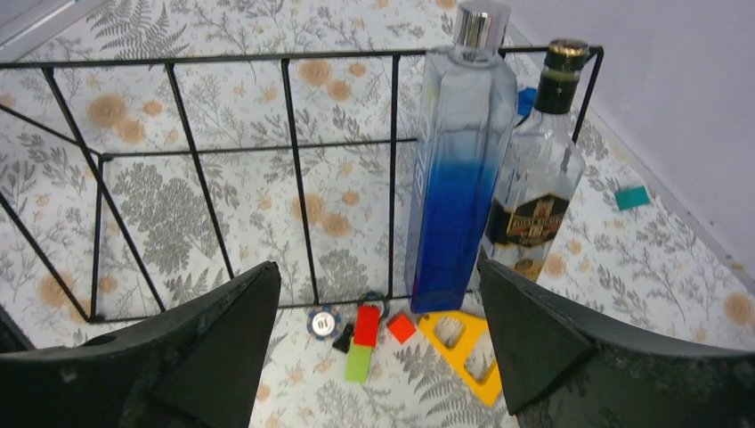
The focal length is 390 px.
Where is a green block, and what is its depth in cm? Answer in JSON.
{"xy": [360, 352], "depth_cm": 44.7}
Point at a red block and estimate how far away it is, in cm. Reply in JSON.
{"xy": [368, 316], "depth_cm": 45.2}
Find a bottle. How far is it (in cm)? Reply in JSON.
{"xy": [470, 79], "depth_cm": 25.4}
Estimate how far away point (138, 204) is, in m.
0.47
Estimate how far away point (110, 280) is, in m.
0.45
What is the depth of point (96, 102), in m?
0.48
